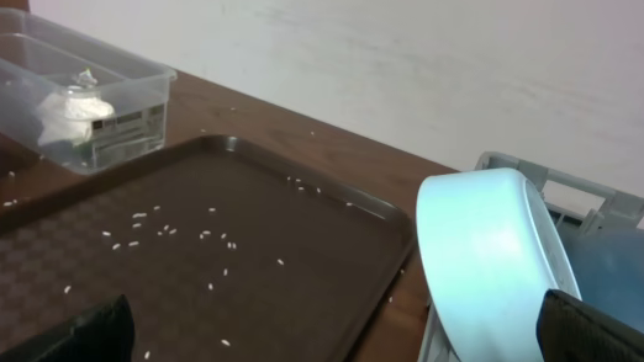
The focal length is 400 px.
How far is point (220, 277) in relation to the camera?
0.329 m

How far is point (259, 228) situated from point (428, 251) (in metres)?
0.240

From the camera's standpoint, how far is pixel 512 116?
0.543m

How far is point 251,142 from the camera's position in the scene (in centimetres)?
52.4

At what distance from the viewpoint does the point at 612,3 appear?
45.1cm

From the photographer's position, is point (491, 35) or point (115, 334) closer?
point (115, 334)

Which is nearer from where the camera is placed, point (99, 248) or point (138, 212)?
point (99, 248)

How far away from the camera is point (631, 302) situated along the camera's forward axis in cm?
23.3

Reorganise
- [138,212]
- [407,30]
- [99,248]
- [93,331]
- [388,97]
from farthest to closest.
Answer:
[388,97]
[407,30]
[138,212]
[99,248]
[93,331]

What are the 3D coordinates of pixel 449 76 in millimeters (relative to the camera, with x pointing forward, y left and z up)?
(561, -181, 148)

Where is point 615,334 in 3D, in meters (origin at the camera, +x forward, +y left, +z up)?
(0.069, -0.052, -0.028)

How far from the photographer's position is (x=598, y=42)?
1.543ft

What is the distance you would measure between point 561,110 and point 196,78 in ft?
1.983

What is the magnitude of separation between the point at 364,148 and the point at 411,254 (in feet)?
0.809

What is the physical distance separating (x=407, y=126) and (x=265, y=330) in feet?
1.356

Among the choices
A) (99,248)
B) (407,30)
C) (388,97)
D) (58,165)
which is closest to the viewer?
(99,248)

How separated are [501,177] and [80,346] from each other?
188 millimetres

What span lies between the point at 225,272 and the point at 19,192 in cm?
22.0

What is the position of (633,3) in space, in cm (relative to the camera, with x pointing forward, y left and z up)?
(44.4, -35.8, 20.5)

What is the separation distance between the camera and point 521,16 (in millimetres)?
496

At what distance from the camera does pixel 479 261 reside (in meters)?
0.172

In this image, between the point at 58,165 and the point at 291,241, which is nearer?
the point at 291,241

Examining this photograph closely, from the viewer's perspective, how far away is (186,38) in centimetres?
73.9
